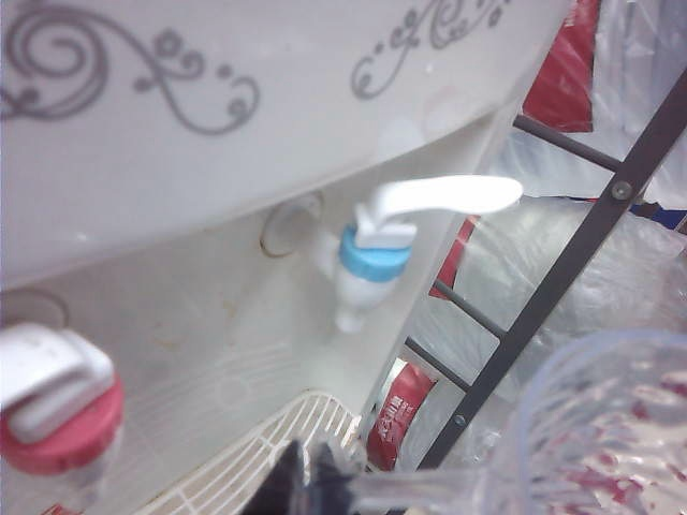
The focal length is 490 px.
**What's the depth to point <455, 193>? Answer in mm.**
155 mm.

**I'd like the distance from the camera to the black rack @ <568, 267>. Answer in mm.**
404 mm.

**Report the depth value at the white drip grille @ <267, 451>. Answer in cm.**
30.6 cm.

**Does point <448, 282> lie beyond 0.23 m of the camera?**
Yes.

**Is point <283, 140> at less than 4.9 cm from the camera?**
No.

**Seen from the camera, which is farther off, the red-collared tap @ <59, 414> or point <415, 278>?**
Point <415, 278>.

